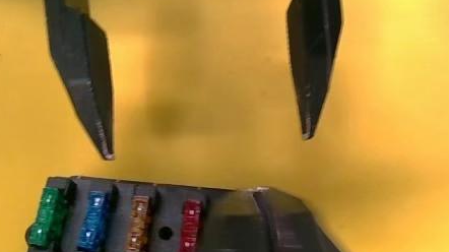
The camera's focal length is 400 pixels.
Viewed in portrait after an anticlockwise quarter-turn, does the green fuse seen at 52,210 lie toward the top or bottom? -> bottom
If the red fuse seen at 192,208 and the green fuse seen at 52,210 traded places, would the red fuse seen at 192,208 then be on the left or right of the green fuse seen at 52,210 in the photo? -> left
